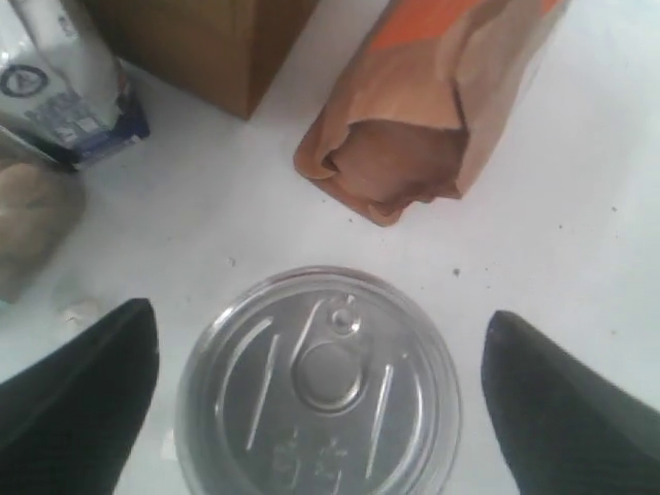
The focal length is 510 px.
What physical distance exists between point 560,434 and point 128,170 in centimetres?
24.4

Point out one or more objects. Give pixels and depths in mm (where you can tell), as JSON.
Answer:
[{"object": "brown orange-labelled pouch", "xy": [434, 103]}, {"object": "small white-blue carton", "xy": [72, 92], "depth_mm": 184}, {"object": "dark tin can", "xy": [321, 383], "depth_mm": 136}]

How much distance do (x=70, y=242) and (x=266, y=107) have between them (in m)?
0.12

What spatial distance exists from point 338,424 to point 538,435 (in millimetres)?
56

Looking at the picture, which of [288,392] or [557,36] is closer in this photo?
[288,392]

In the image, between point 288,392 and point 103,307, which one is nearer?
point 288,392

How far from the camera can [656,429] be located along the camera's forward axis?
7.9cm

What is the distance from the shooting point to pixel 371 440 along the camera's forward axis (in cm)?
13.5

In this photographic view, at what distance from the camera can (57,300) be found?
25.5cm

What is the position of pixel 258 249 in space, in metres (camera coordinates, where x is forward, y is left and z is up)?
(0.268, 0.037, -0.011)

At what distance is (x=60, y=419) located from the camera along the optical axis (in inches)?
2.94

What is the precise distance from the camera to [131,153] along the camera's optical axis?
272 millimetres

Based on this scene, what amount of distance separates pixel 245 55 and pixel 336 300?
0.12m

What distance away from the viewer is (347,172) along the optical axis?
0.777 ft

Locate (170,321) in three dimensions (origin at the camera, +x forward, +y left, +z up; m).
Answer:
(0.258, 0.080, -0.047)

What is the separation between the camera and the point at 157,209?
268 millimetres

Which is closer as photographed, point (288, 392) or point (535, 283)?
point (288, 392)

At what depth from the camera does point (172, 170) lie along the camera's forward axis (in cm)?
27.3
